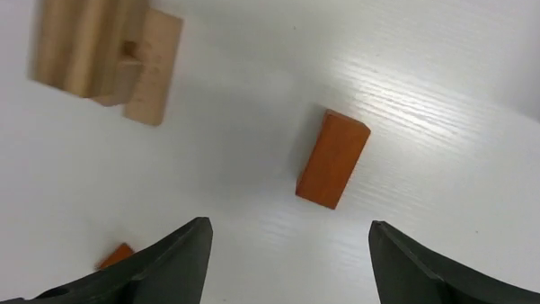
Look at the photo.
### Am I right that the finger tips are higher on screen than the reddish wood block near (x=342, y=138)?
no

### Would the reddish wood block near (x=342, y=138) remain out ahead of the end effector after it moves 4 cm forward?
yes

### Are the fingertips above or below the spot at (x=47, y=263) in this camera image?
above

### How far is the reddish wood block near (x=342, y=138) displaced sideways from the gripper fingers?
3.5 cm to the right

